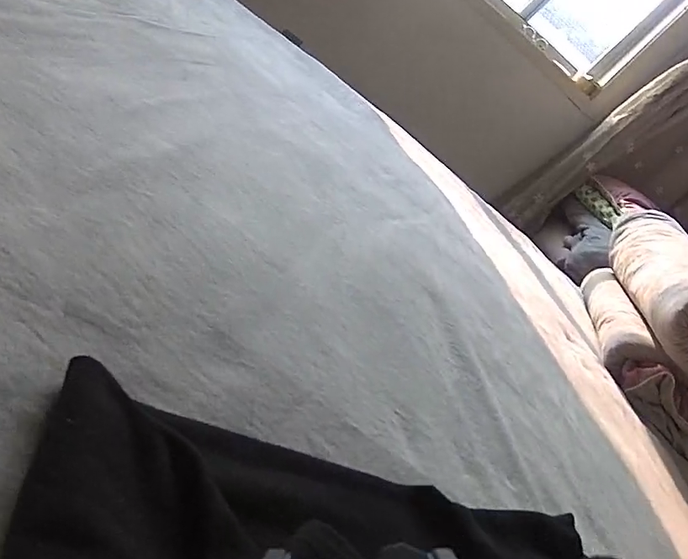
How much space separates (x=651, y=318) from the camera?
103.5 cm

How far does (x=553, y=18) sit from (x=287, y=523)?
257.4 cm

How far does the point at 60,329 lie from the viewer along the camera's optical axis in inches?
9.40

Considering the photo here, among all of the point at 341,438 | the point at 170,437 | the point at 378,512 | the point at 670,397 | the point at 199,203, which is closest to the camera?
the point at 170,437

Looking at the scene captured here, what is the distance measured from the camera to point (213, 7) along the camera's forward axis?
106.7 centimetres

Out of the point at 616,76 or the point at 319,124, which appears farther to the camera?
the point at 616,76

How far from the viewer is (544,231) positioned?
2208 mm

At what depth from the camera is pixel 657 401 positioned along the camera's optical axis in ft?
3.218

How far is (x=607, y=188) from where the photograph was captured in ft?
6.854

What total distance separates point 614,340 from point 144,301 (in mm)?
965

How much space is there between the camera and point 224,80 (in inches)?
28.27

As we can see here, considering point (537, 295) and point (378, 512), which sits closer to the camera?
point (378, 512)

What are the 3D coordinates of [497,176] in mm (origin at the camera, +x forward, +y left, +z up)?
(2443, -600, 426)

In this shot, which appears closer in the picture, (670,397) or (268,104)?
(268,104)

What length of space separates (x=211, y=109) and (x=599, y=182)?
1882 millimetres

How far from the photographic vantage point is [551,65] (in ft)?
7.482

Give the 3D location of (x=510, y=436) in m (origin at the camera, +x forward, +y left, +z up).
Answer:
(0.487, -0.135, -0.124)

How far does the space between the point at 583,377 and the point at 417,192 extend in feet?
1.182

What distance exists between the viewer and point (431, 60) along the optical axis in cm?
231.6

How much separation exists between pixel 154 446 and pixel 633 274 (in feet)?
3.835

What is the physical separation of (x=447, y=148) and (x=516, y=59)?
1.499 ft

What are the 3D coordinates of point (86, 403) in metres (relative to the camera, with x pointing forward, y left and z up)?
(0.207, 0.092, -0.041)

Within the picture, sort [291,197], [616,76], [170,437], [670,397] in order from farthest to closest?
[616,76] → [670,397] → [291,197] → [170,437]
